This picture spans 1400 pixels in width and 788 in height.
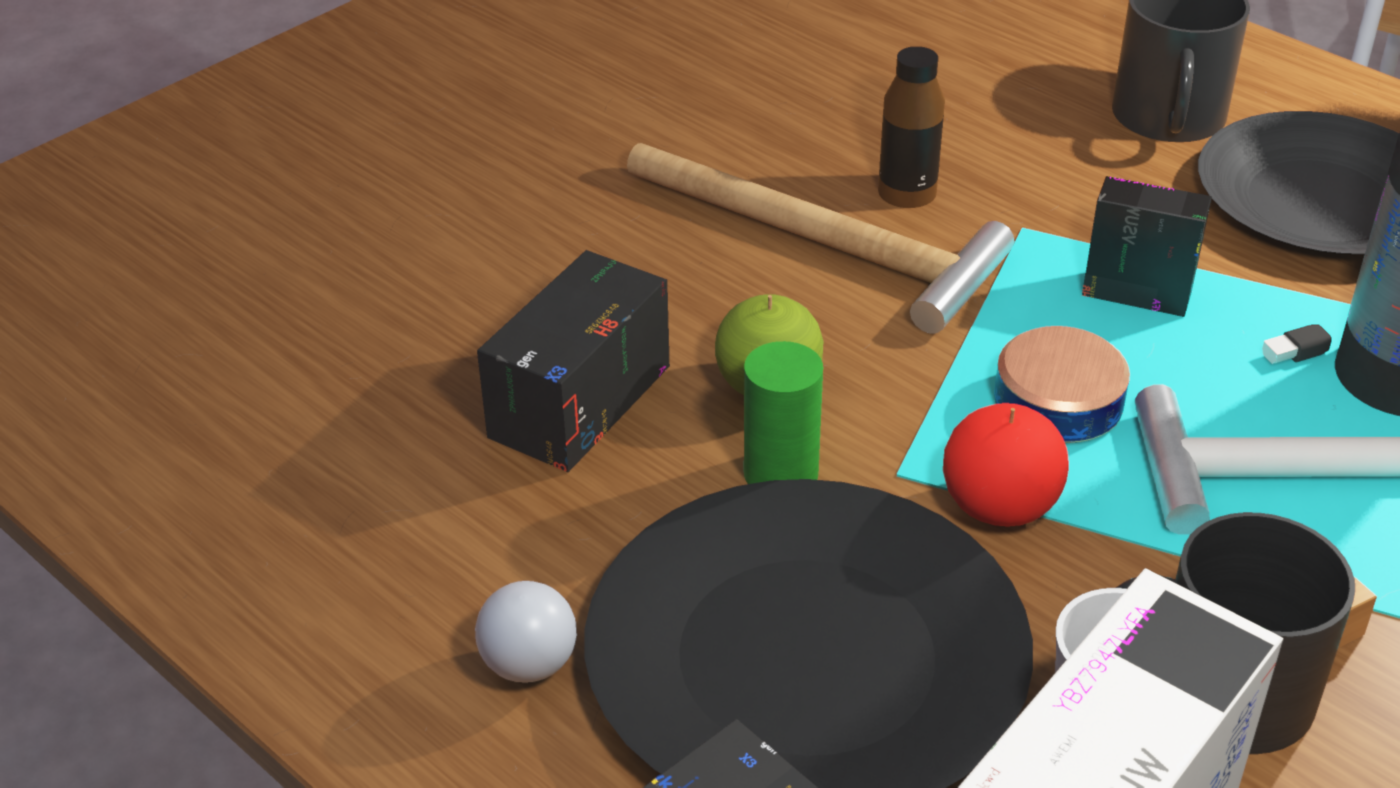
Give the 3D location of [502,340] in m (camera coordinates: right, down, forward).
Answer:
(-0.124, -0.034, 1.157)

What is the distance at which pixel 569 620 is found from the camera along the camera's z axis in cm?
102.6

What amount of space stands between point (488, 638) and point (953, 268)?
1.502ft

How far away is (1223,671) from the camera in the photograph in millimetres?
692

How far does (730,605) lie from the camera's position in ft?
3.551

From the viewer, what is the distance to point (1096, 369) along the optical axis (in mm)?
1189

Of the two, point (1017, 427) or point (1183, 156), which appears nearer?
point (1017, 427)

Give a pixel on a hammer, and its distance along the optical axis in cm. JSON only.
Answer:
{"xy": [1241, 458], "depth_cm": 114.5}

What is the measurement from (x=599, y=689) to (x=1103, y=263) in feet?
1.632

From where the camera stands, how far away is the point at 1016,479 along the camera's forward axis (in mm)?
1085

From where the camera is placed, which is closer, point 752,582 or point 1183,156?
point 752,582

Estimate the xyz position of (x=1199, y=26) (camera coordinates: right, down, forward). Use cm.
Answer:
(40.2, -29.6, 147.9)

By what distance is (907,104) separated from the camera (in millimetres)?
1335

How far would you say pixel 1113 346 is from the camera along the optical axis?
1.208m

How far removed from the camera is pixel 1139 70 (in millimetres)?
1432

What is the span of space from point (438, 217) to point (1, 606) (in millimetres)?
951

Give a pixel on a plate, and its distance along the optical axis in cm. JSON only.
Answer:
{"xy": [1301, 176], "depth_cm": 140.9}

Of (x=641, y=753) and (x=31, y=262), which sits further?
(x=31, y=262)

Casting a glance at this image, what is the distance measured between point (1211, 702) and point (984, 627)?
37.6 centimetres
